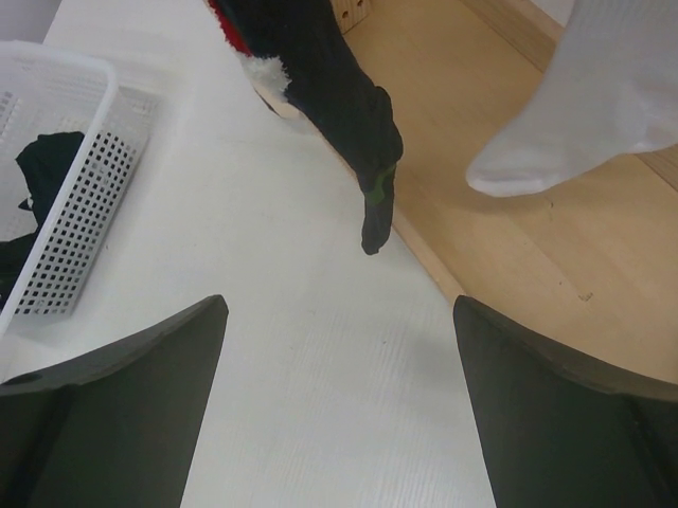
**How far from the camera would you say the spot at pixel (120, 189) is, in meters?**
Its depth is about 0.531 meters.

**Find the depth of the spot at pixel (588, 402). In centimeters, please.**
Approximately 6.8 centimeters.

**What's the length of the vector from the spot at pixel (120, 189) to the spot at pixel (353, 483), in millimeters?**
I'd say 447 millimeters.

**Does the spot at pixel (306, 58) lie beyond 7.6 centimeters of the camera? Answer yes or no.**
yes

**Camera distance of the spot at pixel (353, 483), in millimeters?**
It's about 391 millimeters away.

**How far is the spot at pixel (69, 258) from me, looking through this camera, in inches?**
18.7 inches or so.

